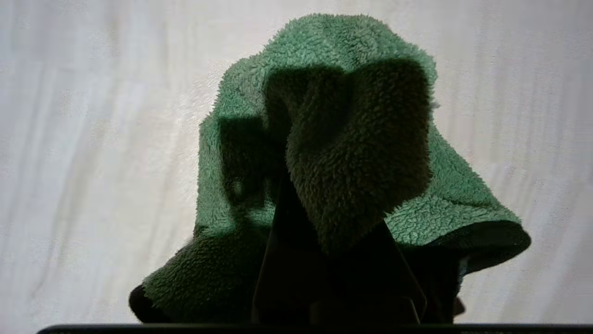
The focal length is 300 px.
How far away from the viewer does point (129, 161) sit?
0.466ft

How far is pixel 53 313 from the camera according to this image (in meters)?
0.135

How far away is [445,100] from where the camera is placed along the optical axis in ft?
0.413

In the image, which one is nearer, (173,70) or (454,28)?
(454,28)

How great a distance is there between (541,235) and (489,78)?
0.252ft

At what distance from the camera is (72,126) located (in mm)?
143

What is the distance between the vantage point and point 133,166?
142mm

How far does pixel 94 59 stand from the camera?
0.142 metres

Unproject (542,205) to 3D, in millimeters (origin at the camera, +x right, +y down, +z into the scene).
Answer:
(113, 16, 134)

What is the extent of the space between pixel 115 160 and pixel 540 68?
19.5 cm

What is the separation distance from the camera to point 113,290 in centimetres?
13.8

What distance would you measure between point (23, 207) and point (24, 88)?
0.182 feet

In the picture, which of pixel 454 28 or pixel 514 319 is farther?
pixel 514 319

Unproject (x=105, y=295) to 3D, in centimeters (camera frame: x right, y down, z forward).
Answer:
(-8.8, 5.8, 13.7)

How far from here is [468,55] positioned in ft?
0.405

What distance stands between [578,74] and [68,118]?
0.232 metres

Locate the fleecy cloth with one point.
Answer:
(343, 153)
